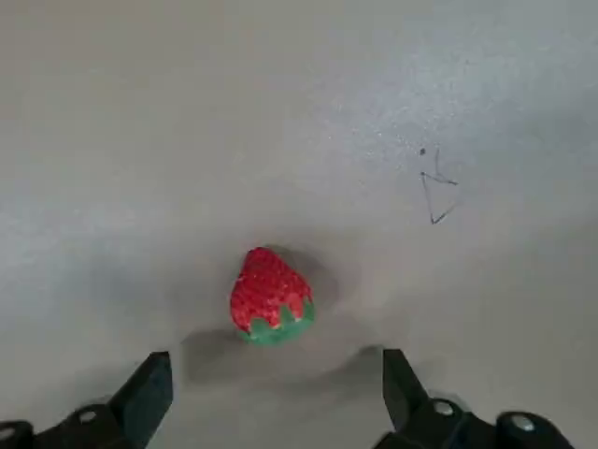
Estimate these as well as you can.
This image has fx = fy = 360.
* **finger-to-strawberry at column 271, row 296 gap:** 37 millimetres
